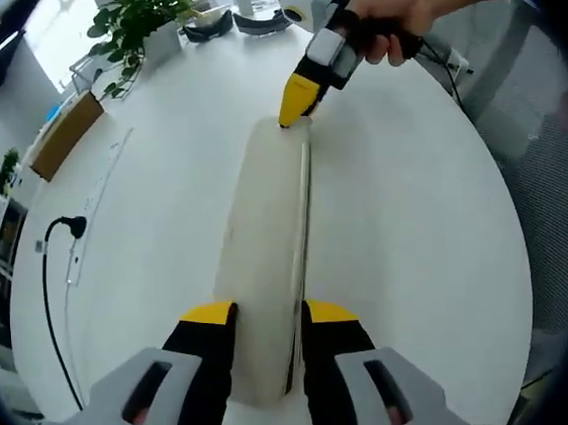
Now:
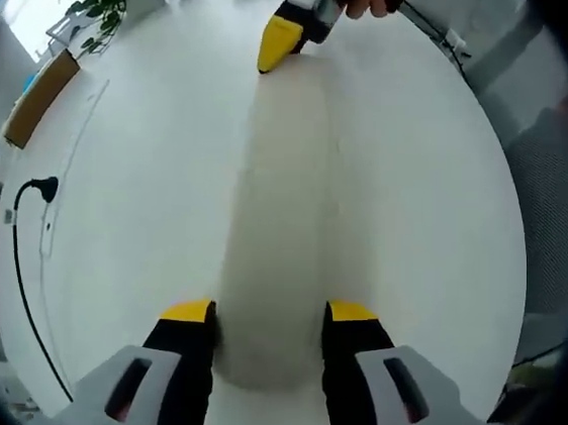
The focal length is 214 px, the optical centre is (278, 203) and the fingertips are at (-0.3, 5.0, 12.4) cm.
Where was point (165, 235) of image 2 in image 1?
[180, 268]
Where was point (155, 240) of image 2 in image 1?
[172, 271]
